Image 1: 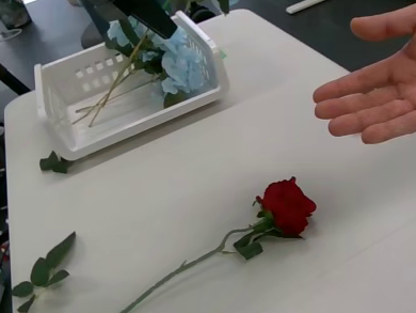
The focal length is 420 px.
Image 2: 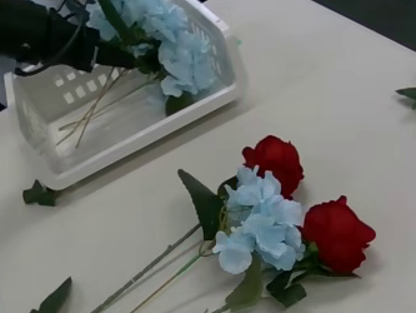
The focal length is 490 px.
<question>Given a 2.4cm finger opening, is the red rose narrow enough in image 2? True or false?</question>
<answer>false</answer>
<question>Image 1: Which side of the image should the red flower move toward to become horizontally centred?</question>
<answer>left</answer>
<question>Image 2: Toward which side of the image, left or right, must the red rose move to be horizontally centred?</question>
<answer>left</answer>
